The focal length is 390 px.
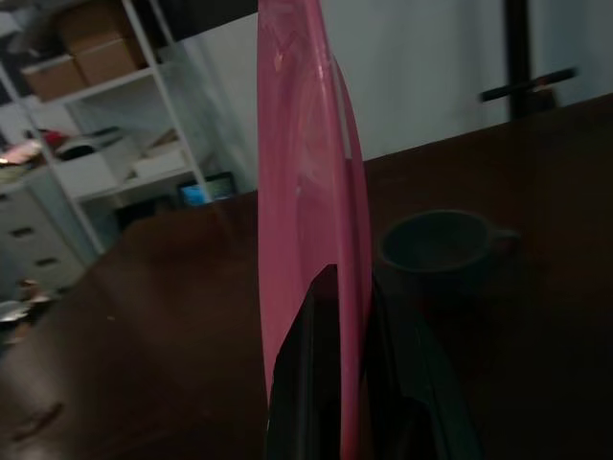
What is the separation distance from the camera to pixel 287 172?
0.577 feet

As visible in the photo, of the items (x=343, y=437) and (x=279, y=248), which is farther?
(x=279, y=248)

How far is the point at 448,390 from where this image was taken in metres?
0.065

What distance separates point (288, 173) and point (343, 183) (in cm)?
10.9

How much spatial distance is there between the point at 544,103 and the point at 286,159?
3.496ft

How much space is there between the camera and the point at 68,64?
1.171 m

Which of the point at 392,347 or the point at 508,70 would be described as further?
the point at 508,70

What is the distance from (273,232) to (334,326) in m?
0.127

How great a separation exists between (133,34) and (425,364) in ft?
4.451

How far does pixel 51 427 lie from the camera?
338mm

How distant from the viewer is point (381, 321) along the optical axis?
76 mm

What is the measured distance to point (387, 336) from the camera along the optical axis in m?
0.073

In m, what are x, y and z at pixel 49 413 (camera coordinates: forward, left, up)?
(0.355, 0.238, -0.178)

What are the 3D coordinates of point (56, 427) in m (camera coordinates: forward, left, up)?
(0.335, 0.219, -0.181)

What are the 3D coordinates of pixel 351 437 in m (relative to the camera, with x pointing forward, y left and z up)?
(0.063, -0.007, -0.036)

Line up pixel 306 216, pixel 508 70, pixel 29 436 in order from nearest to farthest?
pixel 306 216 → pixel 29 436 → pixel 508 70

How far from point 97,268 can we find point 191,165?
664mm

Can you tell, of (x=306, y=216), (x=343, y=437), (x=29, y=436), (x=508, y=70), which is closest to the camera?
(x=343, y=437)

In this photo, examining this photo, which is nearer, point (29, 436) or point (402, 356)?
point (402, 356)

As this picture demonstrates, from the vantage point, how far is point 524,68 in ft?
3.304

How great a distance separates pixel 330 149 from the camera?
6.9 cm

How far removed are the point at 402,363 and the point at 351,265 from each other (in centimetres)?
1.9

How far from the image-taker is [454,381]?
6.7cm
